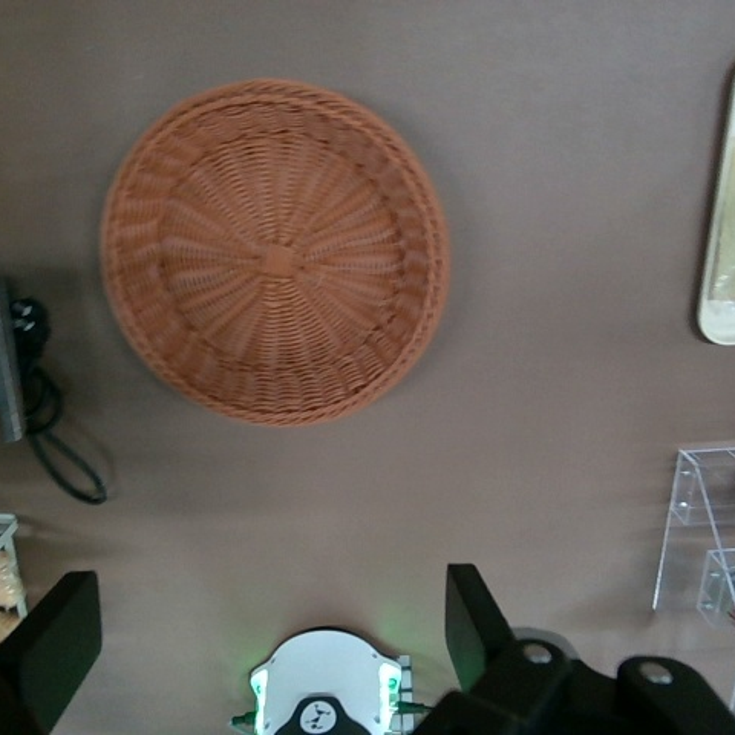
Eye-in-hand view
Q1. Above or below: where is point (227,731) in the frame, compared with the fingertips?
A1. below

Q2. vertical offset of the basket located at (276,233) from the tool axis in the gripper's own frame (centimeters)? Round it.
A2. up: 12 cm

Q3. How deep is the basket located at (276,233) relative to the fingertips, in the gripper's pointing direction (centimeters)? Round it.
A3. 39 cm

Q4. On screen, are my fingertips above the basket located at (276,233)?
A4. no

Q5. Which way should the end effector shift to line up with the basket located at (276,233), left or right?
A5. left

